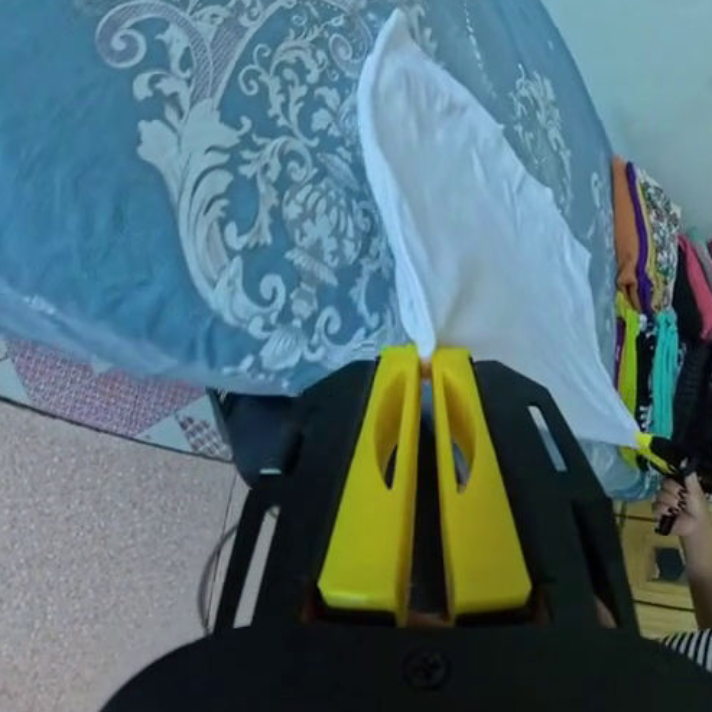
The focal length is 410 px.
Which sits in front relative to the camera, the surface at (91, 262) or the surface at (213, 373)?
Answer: The surface at (91, 262)
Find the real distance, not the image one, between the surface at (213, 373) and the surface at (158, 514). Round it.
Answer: ~64 centimetres
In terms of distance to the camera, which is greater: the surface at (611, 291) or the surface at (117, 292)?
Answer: The surface at (611, 291)
